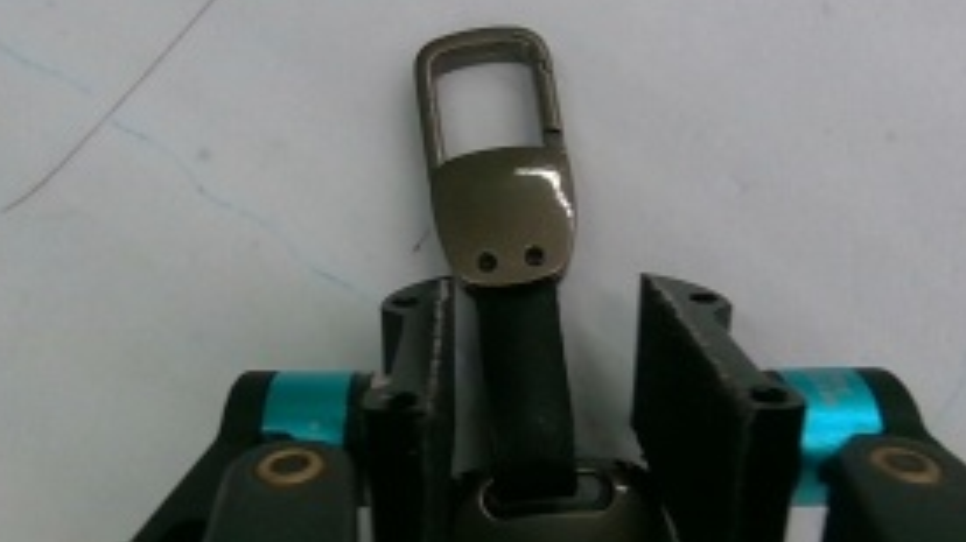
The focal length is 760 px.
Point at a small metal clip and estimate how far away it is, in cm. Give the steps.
Location: (502, 187)
Edge pixels: (427, 168), (562, 147)
Span in pixels = √((562 − 427)² + (168 − 147)²) = 137 px
Physical span ≈ 2.0 cm
Distance from the camera = focal length × physical span ÷ span in pixels = 760 × 2.0 ÷ 137 = 11.1 cm
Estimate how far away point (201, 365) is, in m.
0.114
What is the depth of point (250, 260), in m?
0.116
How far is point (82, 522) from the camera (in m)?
0.110
